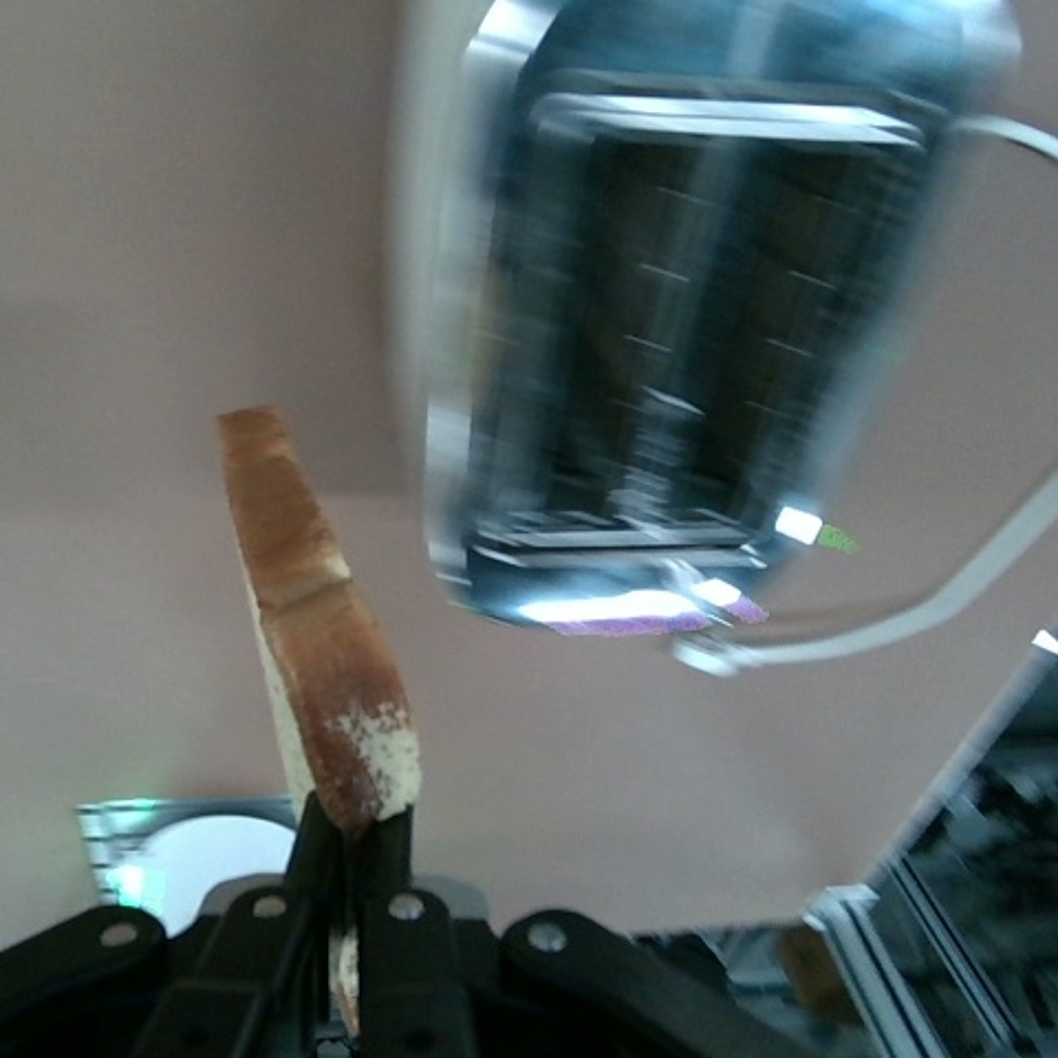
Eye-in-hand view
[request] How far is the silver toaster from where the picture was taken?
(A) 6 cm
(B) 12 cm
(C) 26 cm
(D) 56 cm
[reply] (C)
